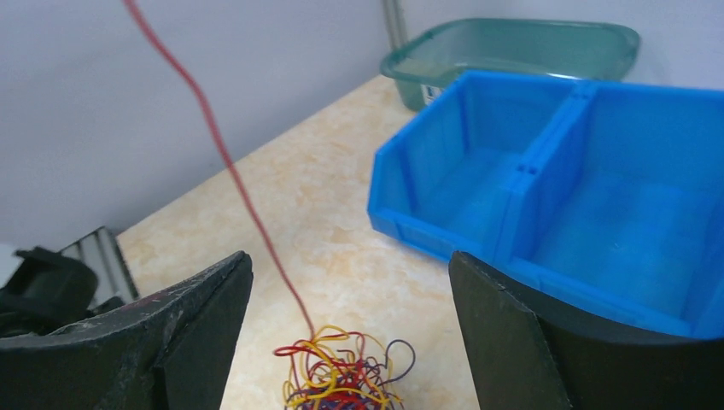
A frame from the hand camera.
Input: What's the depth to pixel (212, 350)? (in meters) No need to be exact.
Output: 0.11m
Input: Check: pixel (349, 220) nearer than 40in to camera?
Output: Yes
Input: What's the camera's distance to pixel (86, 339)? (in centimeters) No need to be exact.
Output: 6cm
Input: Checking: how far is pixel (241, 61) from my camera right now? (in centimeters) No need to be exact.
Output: 68cm
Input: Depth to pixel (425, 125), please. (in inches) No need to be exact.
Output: 17in
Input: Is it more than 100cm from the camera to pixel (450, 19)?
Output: No
